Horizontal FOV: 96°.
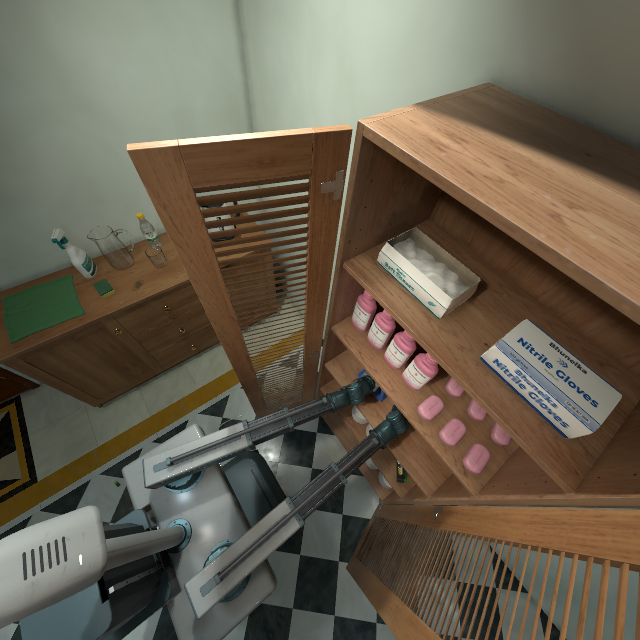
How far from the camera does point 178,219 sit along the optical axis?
1.693ft

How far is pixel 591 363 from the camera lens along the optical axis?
0.66 meters

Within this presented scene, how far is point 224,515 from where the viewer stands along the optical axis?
957mm

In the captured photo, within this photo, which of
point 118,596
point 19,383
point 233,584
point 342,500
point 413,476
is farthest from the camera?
point 19,383

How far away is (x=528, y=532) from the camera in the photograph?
1.763 feet

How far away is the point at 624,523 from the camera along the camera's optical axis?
1.295 ft

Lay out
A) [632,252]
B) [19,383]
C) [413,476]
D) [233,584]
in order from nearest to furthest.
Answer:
[632,252]
[233,584]
[413,476]
[19,383]

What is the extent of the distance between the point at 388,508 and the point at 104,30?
2315 mm

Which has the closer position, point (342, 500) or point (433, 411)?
point (433, 411)

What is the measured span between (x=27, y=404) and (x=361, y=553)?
2.28 meters

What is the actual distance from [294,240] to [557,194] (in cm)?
46.2

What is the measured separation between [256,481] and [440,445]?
3.537 ft

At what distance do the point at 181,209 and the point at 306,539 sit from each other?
5.972 ft

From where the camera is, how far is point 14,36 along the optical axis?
0.94 m

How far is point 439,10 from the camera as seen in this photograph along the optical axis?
2.117 ft

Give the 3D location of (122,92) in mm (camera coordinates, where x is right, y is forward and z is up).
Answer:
(-815, 1184, 938)

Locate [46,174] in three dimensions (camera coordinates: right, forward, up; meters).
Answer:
(-1.167, 1.225, 0.621)

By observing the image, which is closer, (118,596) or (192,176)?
(192,176)

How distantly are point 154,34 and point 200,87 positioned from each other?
0.23 metres

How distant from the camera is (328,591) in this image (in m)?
1.51

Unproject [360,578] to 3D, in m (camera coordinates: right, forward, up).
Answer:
(0.170, 1.206, -1.086)

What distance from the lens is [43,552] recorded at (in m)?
0.39

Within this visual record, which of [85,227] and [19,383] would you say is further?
[19,383]
